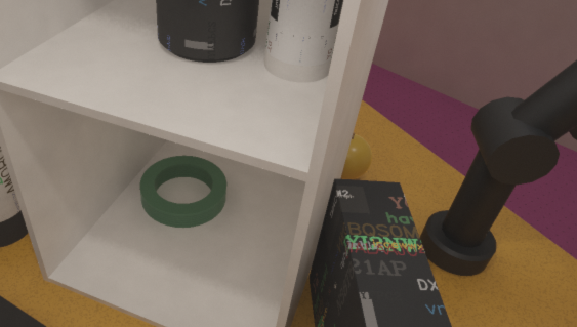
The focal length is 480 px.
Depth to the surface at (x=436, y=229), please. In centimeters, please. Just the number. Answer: 60
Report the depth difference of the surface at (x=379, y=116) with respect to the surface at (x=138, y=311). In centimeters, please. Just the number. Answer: 36
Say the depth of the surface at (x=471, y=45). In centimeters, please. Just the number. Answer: 264
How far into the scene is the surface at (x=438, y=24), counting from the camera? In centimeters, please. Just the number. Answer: 270
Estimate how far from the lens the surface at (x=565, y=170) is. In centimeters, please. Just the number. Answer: 243
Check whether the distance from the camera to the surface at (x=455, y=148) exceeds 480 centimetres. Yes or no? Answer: No
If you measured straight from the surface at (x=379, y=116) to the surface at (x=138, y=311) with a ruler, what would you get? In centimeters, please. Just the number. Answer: 53
